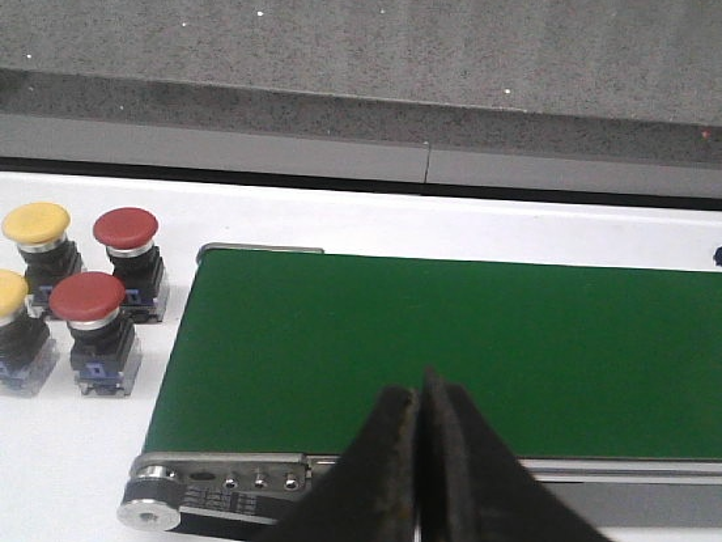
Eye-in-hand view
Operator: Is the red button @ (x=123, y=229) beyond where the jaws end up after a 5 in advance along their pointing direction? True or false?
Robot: True.
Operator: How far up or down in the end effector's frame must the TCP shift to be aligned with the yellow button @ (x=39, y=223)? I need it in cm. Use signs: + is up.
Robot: -3.6
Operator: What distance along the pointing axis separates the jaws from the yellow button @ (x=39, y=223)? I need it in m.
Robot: 0.300
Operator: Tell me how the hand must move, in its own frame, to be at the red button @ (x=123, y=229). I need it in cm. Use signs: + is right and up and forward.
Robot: (-18.3, -4.1, 30.3)
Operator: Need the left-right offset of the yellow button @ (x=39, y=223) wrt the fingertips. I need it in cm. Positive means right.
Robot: -23.3
